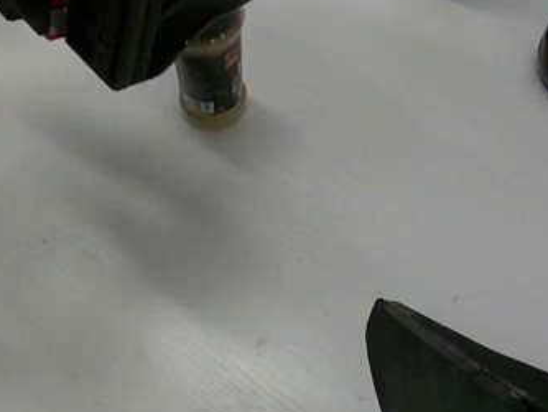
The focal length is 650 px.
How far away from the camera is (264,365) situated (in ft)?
1.037

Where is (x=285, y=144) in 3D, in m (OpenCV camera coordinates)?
(0.005, -0.034, 0.370)

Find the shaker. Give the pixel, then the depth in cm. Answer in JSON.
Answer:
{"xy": [214, 70], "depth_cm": 32.7}

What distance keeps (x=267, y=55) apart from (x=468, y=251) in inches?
6.33

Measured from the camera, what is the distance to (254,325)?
325 millimetres

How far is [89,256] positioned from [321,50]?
184 millimetres

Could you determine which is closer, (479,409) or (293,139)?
(479,409)

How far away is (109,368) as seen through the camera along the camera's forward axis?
1.023 ft

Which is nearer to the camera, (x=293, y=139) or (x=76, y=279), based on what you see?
(x=76, y=279)

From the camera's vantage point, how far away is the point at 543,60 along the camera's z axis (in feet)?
1.249

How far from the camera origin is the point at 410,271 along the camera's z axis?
340mm

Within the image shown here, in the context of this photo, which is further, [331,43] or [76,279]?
[331,43]

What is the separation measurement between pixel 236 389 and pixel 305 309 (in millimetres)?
53

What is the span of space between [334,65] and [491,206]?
0.119 metres

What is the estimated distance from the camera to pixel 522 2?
41.7cm

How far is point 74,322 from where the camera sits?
321mm

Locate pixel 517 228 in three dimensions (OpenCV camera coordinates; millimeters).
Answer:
(122, 12, 352)

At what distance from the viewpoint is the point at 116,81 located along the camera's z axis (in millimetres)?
204
